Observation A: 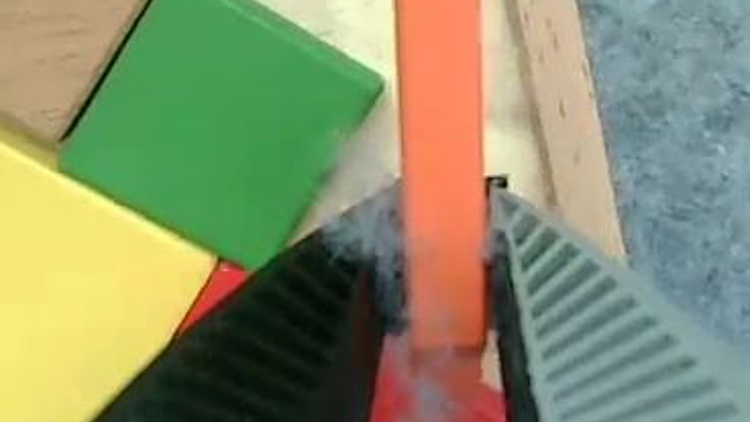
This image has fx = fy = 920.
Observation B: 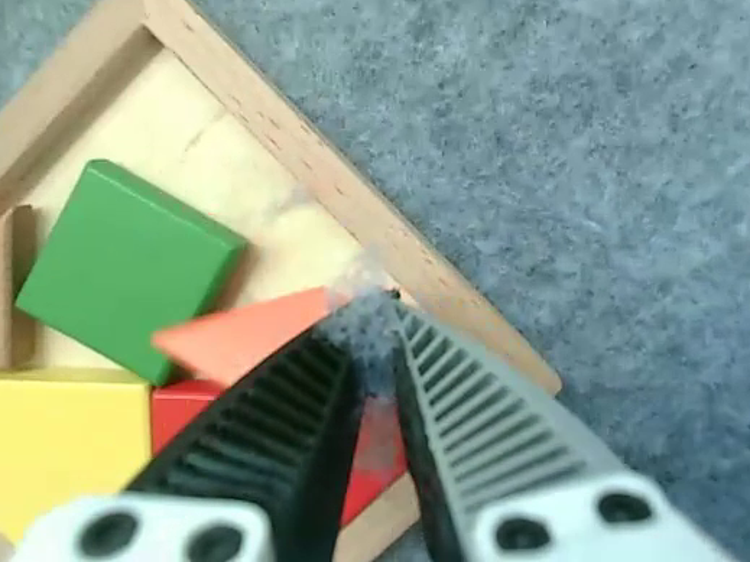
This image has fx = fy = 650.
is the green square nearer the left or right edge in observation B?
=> left
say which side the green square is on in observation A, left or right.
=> left
